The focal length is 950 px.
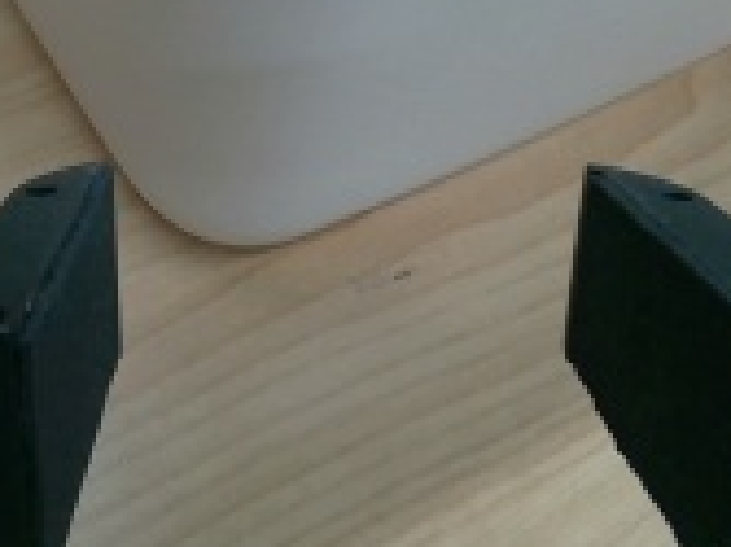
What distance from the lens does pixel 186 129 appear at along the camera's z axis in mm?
205

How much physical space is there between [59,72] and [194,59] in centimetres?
9.4

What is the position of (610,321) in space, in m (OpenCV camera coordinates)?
(0.024, 0.005, 0.099)

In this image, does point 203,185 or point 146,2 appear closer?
point 146,2

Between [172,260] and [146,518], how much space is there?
0.065 meters

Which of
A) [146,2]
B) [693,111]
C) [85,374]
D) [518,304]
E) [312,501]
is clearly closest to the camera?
[85,374]

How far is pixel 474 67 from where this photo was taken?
8.49 inches

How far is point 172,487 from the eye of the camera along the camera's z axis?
21.2 cm

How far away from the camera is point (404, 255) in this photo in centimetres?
26.0

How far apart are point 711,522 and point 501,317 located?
174 millimetres

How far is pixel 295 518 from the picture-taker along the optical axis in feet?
0.712

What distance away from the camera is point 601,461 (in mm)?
245

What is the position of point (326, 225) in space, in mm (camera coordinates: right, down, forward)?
(-11, -13, 258)

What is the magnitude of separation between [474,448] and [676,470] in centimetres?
15.0

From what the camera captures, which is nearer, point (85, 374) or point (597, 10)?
point (85, 374)

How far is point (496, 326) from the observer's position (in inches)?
10.12

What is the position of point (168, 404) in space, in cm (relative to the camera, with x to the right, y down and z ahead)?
(-4.6, 3.0, 22.2)

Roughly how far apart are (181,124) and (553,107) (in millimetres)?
114

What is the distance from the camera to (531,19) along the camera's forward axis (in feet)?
0.694

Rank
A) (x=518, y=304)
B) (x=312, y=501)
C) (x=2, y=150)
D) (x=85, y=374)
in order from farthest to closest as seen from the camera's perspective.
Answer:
1. (x=518, y=304)
2. (x=2, y=150)
3. (x=312, y=501)
4. (x=85, y=374)

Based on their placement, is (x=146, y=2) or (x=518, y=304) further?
(x=518, y=304)

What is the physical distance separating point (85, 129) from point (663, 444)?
0.199 meters

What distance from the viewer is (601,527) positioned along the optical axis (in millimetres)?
236
